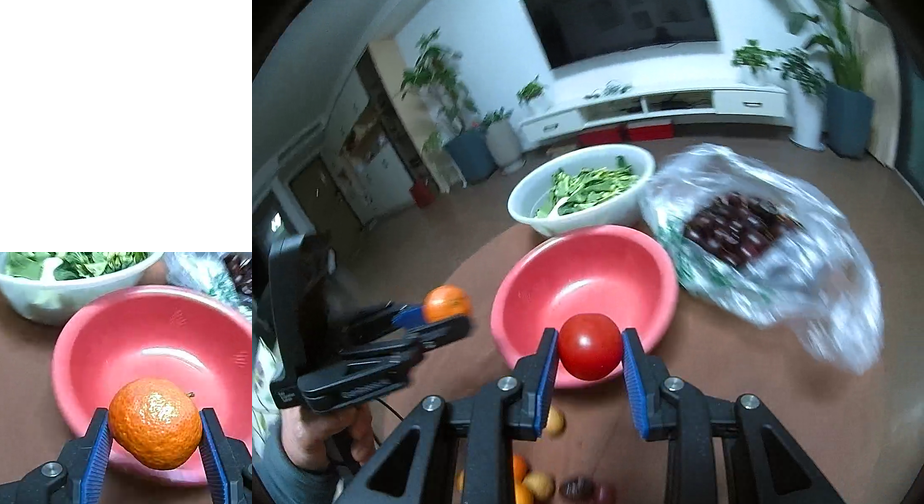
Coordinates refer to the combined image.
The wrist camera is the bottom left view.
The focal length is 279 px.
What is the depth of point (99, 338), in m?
0.26
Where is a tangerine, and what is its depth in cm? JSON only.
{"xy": [155, 422], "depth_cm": 9.6}
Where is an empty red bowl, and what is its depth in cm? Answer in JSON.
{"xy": [118, 345], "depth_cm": 27.6}
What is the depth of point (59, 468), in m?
0.07
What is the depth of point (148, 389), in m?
0.11
